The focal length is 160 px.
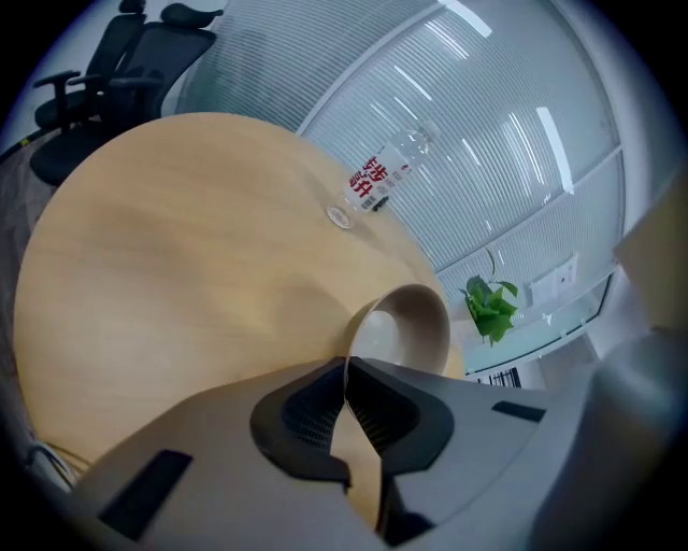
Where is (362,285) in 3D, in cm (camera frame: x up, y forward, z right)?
(-1.3, 25.2, 3.1)

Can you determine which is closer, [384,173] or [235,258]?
[235,258]

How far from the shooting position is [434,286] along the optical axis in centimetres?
57.1

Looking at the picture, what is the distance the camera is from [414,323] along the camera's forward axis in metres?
0.15

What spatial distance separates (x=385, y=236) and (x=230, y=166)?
1.292 feet

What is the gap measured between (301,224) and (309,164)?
25.8 centimetres

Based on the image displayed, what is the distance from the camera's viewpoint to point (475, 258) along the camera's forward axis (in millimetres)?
801

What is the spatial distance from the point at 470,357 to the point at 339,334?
2395 mm

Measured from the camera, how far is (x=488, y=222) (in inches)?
26.18

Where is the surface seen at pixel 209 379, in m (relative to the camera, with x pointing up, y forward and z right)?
(-0.069, 0.080, -0.091)

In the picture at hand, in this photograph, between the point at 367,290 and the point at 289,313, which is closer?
the point at 289,313

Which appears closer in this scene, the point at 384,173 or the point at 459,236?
the point at 384,173

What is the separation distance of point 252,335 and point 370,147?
823 mm

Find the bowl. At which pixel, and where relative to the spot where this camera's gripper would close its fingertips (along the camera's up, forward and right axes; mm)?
(407, 321), offset (11, 40, 56)

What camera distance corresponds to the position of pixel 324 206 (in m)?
0.30

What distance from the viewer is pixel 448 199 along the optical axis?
0.67m

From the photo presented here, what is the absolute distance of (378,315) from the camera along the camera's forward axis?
14.7 centimetres

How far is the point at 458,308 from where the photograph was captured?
0.34 meters
